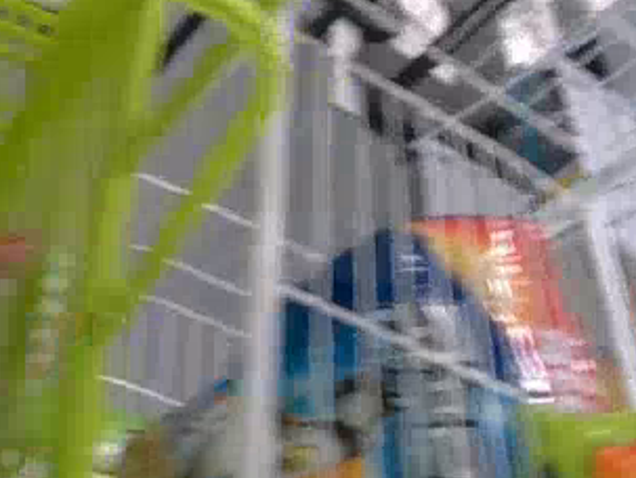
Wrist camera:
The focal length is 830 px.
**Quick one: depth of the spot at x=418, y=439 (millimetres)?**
Around 424 millimetres

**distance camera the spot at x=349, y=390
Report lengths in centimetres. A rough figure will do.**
Around 46 centimetres

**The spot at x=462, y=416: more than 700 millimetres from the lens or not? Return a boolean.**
False

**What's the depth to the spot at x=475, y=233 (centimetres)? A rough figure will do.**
Around 49 centimetres

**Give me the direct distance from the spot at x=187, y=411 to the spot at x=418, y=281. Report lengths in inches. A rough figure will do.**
Around 7 inches

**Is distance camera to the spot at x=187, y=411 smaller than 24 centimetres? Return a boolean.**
False

